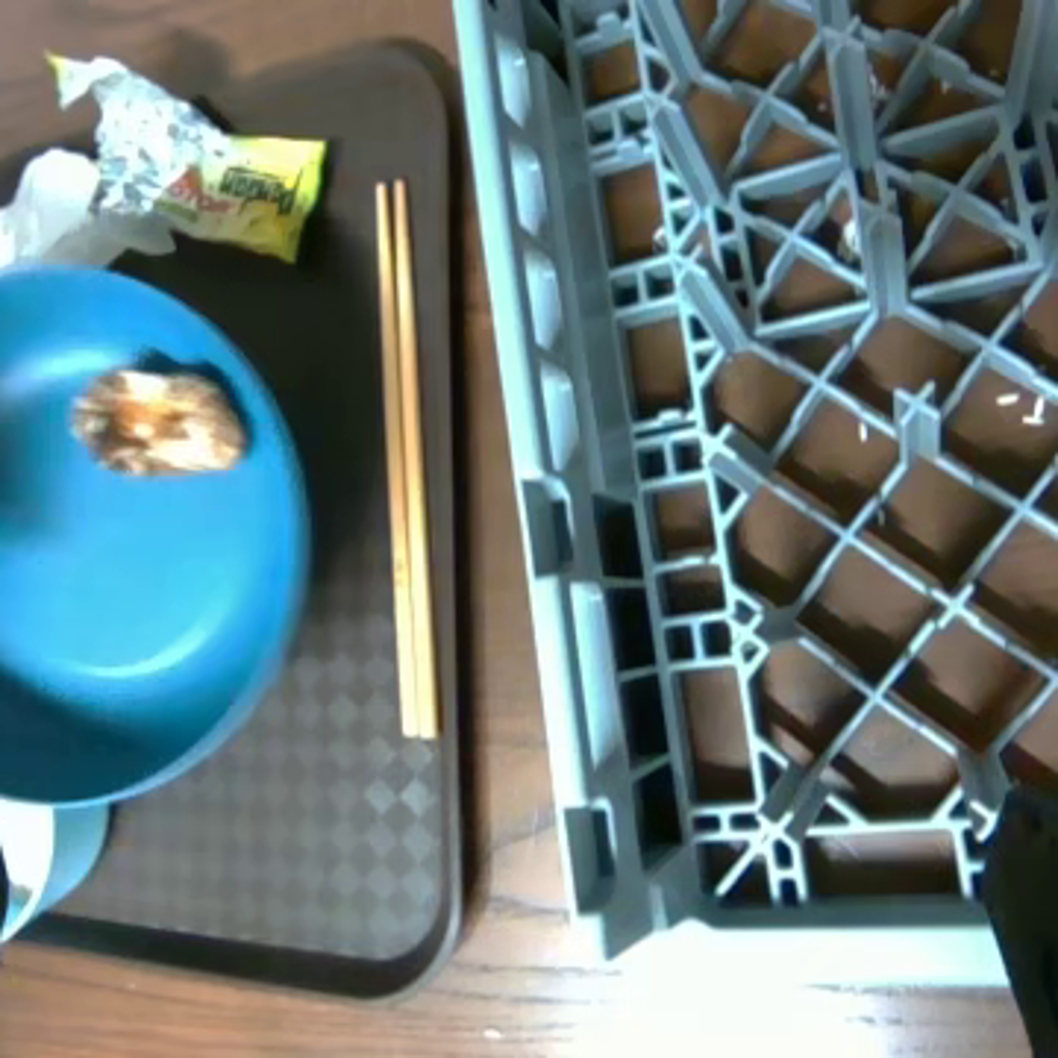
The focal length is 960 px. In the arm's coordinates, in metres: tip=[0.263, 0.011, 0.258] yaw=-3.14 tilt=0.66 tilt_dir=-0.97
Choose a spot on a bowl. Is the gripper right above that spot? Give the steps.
Bowl: at (63, 648)
Where the gripper would land: (804, 694)
Offset right in the image ≈ -0.304 m
Offset up in the image ≈ 0.011 m
Image right, in the arm's axes = (cos(yaw), sin(yaw)) = (cos(-3.14), sin(-3.14)) = (-1.000, -0.002)
Image up, in the arm's axes = (-sin(yaw), cos(yaw)) = (0.002, -1.000)
Move = offset right × image right + offset up × image up = -0.304 × (-1.000, -0.002) + 0.011 × (0.002, -1.000) = (0.304, -0.010) m
New position = tip + move = (0.263, 0.011) + (0.304, -0.010) = (0.567, 0.001) m
Distance to move = √(0.304² + (-0.010)²) = 0.304 m
Lined up (within 0.02 m)? 0.304 ≥ 0.02, so no
